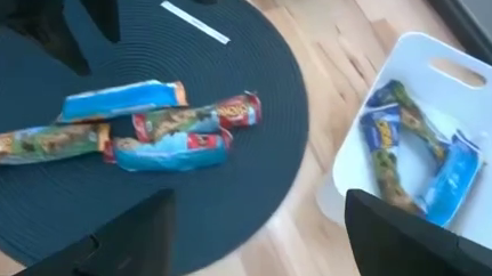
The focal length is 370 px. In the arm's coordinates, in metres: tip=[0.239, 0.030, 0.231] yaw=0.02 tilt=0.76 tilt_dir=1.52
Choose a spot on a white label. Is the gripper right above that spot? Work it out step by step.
White label: pixel (196, 23)
Spot straight below the gripper: (218, 264)
Offset right in the image ≈ -0.030 m
Offset up in the image ≈ 0.278 m
Image right, in the arm's axes = (cos(yaw), sin(yaw)) = (cos(0.02), sin(0.02)) = (1.000, 0.020)
Image up, in the arm's axes = (-sin(yaw), cos(yaw)) = (-0.020, 1.000)
Move = offset right * image right + offset up * image up = -0.030 * (1.000, 0.020) + 0.278 * (-0.020, 1.000) = (-0.036, 0.277) m
New position = tip + move = (0.239, 0.030) + (-0.036, 0.277) = (0.203, 0.307) m
Distance to move = sqrt((-0.036)^2 + 0.277^2) = 0.279 m
Lined up (within 0.02 m)? 0.279 >= 0.02, so no
